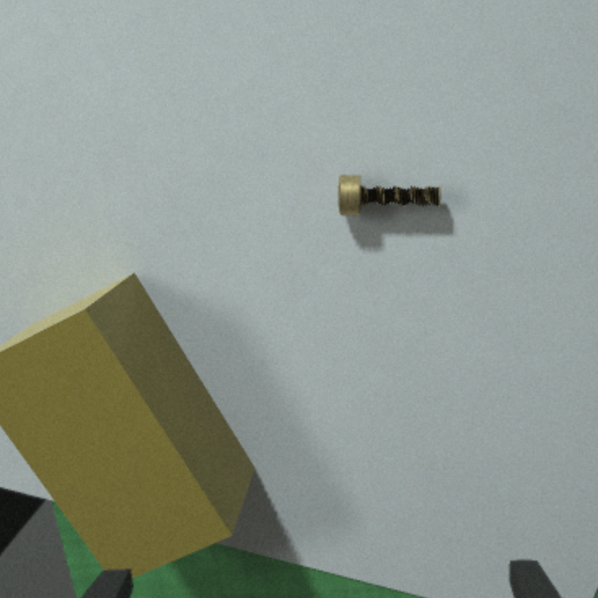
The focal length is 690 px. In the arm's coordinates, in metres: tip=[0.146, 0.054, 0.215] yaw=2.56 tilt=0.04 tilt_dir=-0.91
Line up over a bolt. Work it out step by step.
Bolt: pixel (380, 194)
Spot straight below the gripper: (353, 326)
Gap right in the image ~ 0.012 m
Gap up in the image ~ 0.056 m
Image right, in the arm's axes = (cos(yaw), sin(yaw)) = (cos(2.56), sin(2.56)) = (-0.836, 0.549)
Image up, in the arm's axes = (-sin(yaw), cos(yaw)) = (-0.549, -0.836)
Move = gap right * image right + gap up * image up = 0.012 * (-0.836, 0.549) + 0.056 * (-0.549, -0.836) = (-0.041, -0.040) m
Target = tip + move = (0.146, 0.054) + (-0.041, -0.040) = (0.105, 0.014) m
Length of the move = sqrt((-0.041)**2 + (-0.040)**2) = 0.057 m
Lined up before moving (within 0.02 m)? 0.057 >= 0.02, so no
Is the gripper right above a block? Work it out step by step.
Block: pixel (118, 429)
Spot straight below the gripper: (353, 326)
Gap right in the image ~ -0.082 m
Gap up in the image ~ -0.021 m
Image right, in the arm's axes = (cos(yaw), sin(yaw)) = (cos(2.56), sin(2.56)) = (-0.836, 0.549)
Image up, in the arm's axes = (-sin(yaw), cos(yaw)) = (-0.549, -0.836)
Move = gap right * image right + gap up * image up = -0.082 * (-0.836, 0.549) + (-0.021) * (-0.549, -0.836) = (0.080, -0.027) m
Target = tip + move = (0.146, 0.054) + (0.080, -0.027) = (0.226, 0.027) m
Length of the move = sqrt(0.080**2 + (-0.027)**2) = 0.084 m
Lined up (within 0.02 m)? 0.084 >= 0.02, so no
